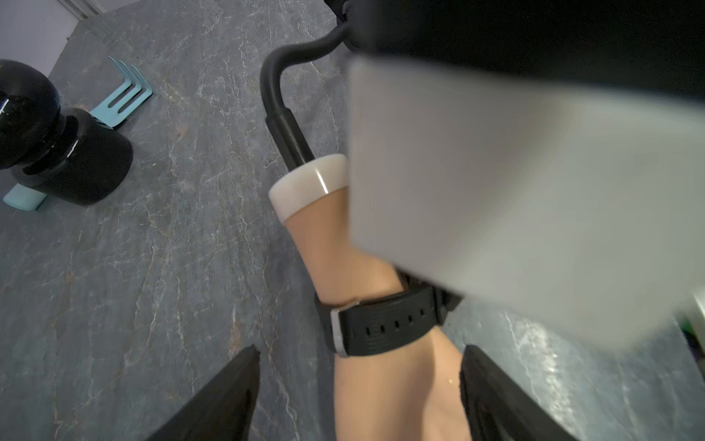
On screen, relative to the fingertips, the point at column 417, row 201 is higher.
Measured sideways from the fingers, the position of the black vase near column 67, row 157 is 28.8 centimeters to the left.
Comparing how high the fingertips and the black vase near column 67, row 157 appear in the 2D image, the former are lower.
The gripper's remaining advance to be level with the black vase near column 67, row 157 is 18.3 centimeters.
